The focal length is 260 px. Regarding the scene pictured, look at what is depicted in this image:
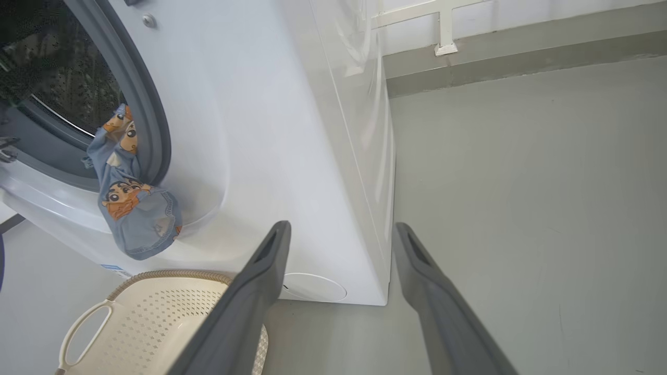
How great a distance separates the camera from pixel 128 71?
0.186 m

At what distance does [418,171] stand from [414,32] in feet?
1.791

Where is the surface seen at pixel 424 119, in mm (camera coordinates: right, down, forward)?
(263, -196, 732)

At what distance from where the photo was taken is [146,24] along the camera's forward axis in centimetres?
15.8

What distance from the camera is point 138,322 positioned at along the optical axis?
17.78 inches

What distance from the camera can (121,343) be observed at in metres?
0.426

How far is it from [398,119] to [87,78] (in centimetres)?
70.6

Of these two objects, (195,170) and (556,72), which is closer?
(195,170)

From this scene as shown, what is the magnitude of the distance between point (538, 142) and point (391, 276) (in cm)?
44.4

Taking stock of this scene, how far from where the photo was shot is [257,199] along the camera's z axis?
243mm

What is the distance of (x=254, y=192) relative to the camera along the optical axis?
237mm

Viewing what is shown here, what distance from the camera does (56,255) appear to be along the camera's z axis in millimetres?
597

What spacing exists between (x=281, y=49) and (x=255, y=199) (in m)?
0.144

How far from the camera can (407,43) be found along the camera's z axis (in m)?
0.876

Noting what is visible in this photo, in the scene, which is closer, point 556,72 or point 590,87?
point 590,87

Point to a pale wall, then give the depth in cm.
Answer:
[521, 20], 78.7 cm

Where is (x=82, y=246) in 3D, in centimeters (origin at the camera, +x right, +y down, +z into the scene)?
(-45.7, 10.8, 43.9)

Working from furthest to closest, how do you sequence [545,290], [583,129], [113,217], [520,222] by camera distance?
1. [583,129]
2. [520,222]
3. [545,290]
4. [113,217]
